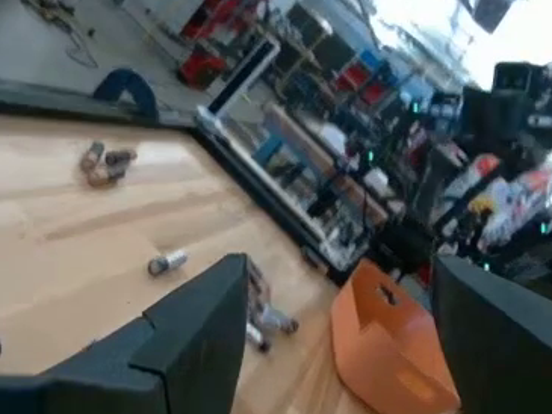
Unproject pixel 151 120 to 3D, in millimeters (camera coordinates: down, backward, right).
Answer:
(-120, -681, -169)

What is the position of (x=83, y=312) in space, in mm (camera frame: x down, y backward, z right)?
(72, -344, -131)

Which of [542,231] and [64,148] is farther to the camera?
[542,231]

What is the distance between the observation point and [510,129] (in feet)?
1.714

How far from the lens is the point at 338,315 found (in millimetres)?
627

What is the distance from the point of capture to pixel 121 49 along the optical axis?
4.418 meters

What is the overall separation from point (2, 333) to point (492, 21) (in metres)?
4.309

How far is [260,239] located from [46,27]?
345.7 cm

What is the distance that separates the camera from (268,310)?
0.523 metres

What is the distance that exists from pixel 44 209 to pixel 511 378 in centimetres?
39.0

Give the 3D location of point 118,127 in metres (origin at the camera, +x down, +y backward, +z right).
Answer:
(-0.100, -0.622, -0.196)

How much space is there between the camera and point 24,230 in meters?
0.363

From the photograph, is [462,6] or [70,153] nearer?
[70,153]

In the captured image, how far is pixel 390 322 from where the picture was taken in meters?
0.694

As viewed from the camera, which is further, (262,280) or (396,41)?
(396,41)

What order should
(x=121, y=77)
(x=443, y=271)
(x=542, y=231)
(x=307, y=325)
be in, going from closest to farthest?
(x=443, y=271)
(x=307, y=325)
(x=121, y=77)
(x=542, y=231)

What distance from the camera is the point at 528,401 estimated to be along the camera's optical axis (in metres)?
0.069

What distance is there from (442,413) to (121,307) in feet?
1.174

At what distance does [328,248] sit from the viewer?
80.3 centimetres

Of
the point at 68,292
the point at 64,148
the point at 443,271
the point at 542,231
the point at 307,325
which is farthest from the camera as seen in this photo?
the point at 542,231

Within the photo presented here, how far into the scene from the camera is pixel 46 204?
0.402m

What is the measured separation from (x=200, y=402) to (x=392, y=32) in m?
4.666

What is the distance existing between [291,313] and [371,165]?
4.772 feet
